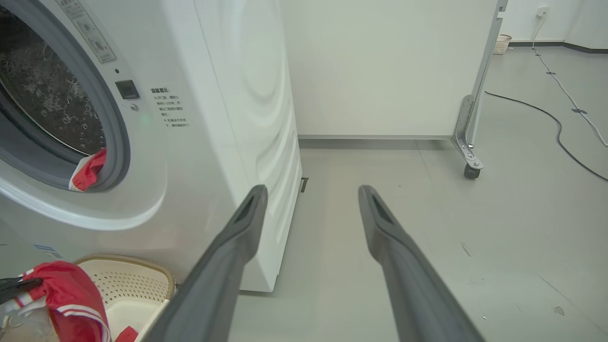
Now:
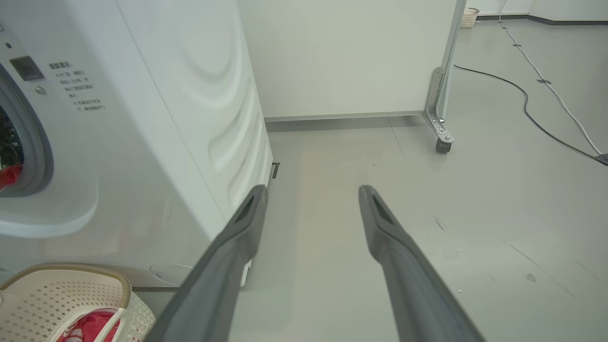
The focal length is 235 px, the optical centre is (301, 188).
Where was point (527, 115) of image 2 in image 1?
[560, 145]
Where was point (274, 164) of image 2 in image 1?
[303, 179]
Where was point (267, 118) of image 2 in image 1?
[301, 136]
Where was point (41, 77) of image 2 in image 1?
[137, 97]
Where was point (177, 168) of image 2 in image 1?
[234, 178]
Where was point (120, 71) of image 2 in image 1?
[204, 97]
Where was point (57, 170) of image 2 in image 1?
[131, 172]
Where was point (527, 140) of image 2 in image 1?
[560, 170]
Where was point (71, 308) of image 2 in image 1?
[113, 297]
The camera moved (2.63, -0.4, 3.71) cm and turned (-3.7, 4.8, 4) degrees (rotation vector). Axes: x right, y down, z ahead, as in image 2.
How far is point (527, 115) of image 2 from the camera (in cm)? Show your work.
Match in image 1: (560, 145)
Lens distortion: too large to triangulate
Estimated depth ≈ 92.5 cm
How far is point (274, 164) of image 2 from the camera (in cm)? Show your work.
Match in image 1: (303, 179)
Lens distortion: small
Without the rotation = (303, 179) rotated by (3.7, -4.8, -4) degrees = (282, 164)
Parallax in x = 282 − 274 = 8 px, too small to triangulate
Estimated depth ≈ 83.0 cm
